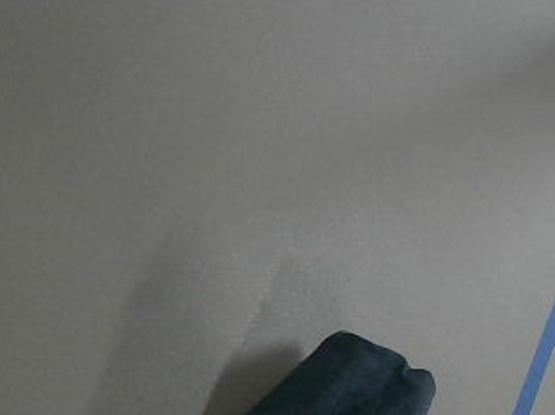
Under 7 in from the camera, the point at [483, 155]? no
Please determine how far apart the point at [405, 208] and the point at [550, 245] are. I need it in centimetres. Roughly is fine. 9 cm
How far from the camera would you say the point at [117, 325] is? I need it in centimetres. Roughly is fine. 27 cm
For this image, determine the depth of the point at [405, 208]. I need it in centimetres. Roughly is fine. 34 cm
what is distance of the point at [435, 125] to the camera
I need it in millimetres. 363 mm
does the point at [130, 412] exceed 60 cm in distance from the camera no
